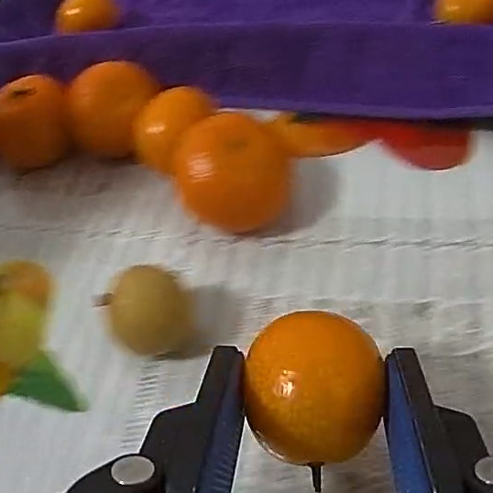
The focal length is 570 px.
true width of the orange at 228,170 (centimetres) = 3.9
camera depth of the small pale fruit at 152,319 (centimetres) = 15.0
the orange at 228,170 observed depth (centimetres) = 17.7
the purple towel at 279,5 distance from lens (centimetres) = 30.5
